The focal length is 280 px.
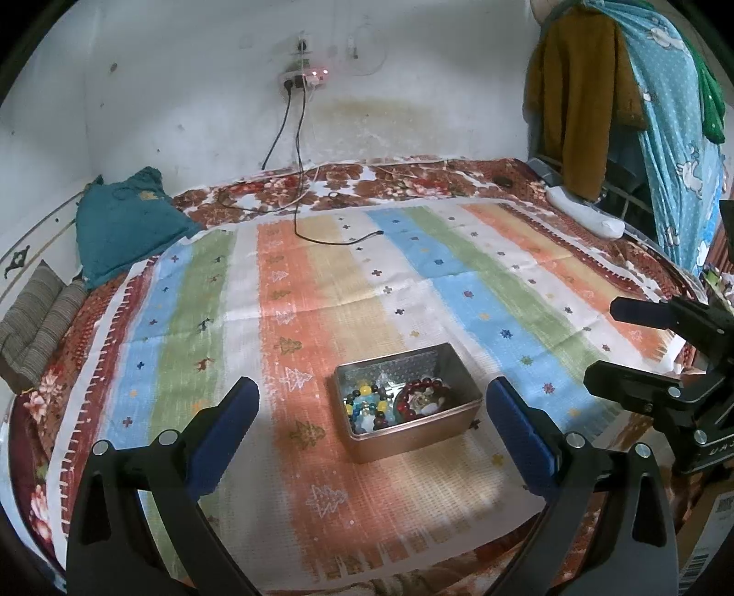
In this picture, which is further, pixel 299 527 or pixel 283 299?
pixel 283 299

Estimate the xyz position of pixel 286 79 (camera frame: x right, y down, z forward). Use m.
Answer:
(-0.310, -0.810, 0.753)

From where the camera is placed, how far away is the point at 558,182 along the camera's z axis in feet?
3.435

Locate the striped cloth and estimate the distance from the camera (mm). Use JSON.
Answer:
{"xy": [294, 284], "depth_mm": 527}

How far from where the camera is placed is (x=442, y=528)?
0.197 meters

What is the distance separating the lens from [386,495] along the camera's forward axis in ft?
0.773

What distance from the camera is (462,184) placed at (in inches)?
40.51

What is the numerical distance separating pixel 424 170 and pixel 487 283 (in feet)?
2.370

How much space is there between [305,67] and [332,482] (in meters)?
1.166

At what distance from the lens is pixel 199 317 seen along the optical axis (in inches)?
17.35

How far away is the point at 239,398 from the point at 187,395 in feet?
1.043

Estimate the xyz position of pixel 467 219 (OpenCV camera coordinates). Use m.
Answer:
(0.295, -0.258, 0.813)

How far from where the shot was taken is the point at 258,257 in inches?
23.58

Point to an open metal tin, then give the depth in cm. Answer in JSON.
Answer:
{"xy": [452, 424], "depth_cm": 27.0}

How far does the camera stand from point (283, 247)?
0.634m

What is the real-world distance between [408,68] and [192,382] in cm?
127.7

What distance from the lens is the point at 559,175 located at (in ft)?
3.449

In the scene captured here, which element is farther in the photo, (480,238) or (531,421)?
(480,238)

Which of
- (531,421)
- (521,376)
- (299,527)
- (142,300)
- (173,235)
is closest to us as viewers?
(531,421)

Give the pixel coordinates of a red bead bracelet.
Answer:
[425, 399]
